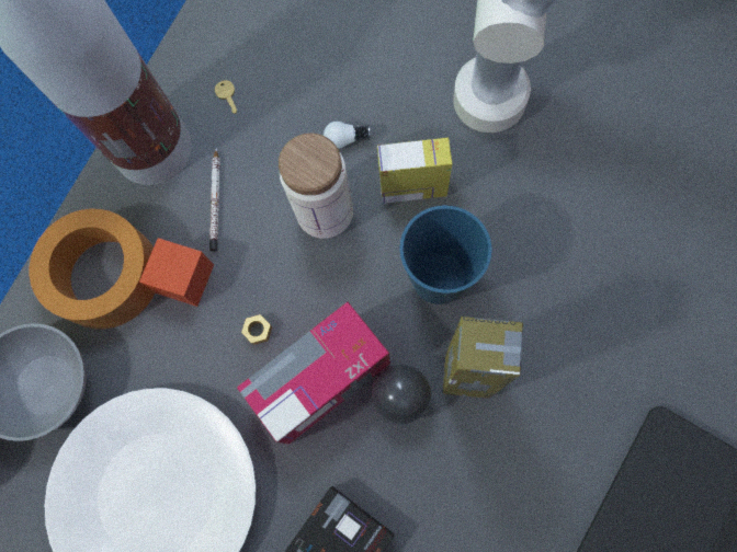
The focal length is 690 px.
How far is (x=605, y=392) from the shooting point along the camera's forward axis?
0.679 m

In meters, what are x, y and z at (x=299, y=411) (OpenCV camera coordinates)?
(-0.061, 0.121, 0.615)

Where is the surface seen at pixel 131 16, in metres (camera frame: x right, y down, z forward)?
(-0.553, -0.604, 1.609)

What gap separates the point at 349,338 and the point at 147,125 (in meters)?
0.281

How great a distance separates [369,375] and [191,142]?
33.3cm

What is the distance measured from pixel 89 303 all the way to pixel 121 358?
69 millimetres

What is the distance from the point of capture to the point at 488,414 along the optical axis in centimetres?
67.8

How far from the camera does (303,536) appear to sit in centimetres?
63.1

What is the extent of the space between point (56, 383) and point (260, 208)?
0.274m

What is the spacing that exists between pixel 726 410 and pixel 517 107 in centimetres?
36.6

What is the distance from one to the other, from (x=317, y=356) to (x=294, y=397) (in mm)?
41

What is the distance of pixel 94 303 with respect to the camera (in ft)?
2.219

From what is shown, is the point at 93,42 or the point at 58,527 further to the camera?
the point at 58,527

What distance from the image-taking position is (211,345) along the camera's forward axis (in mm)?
709

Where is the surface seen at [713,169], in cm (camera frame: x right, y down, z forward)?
(36.7, -11.4, 73.4)

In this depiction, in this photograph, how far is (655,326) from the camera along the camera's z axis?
0.693 meters

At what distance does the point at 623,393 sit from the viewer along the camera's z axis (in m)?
0.678

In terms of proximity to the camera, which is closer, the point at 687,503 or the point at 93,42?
the point at 93,42

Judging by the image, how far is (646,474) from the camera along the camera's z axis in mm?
646

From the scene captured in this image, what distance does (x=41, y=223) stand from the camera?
1484 millimetres
